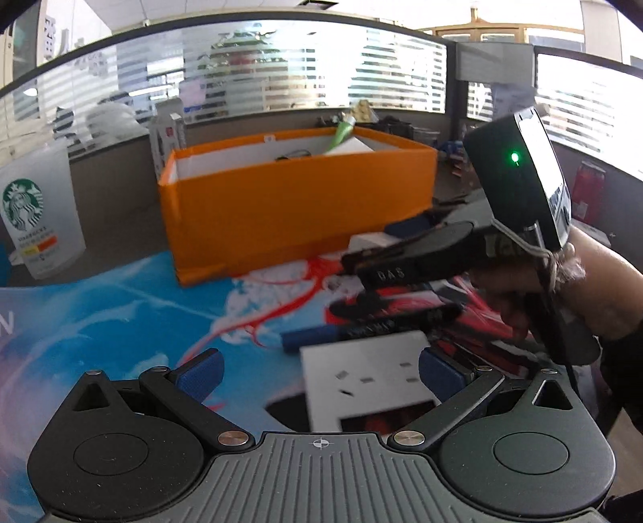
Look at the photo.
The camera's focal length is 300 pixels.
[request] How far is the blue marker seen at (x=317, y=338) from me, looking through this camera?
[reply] approx. 19.9 centimeters
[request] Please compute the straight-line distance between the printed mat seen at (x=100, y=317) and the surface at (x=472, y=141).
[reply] approx. 31.9 centimeters
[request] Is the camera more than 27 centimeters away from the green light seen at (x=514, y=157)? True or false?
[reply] false
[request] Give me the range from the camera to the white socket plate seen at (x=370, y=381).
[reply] approx. 17.3 centimeters
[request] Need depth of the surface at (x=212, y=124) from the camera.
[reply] approx. 47.8 centimeters
